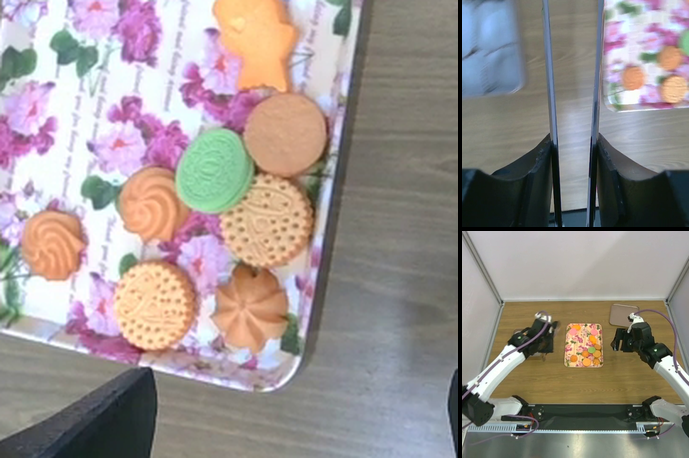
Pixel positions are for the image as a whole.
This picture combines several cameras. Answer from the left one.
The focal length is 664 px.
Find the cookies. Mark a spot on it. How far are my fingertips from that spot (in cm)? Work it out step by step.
Where the fingertips would meet: pixel (294, 392), depth ≈ 14.9 cm
Cookies: pixel (213, 169), depth ≈ 33.3 cm
Ahead = object depth − fingertip depth = 33.3 − 14.9 = 18.4 cm
Right of the fingertips ≈ -4.2 cm
Down from the fingertips ≈ -9.1 cm
Straight-line distance = √(ahead² + right² + down²) = √(18.4² + (-4.2)² + (-9.1)²) = 21.0 cm
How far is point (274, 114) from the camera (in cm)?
32.6
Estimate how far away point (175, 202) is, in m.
0.346
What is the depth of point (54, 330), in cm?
38.2
